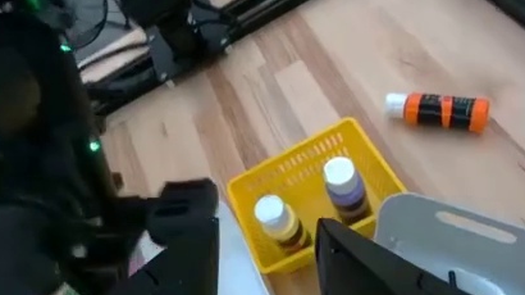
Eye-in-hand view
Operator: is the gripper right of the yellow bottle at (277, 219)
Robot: No.
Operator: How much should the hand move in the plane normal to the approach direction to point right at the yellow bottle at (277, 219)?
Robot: 0.031 m right and 0.118 m down.
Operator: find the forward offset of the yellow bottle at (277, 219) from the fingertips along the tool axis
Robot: About 0.229 m.
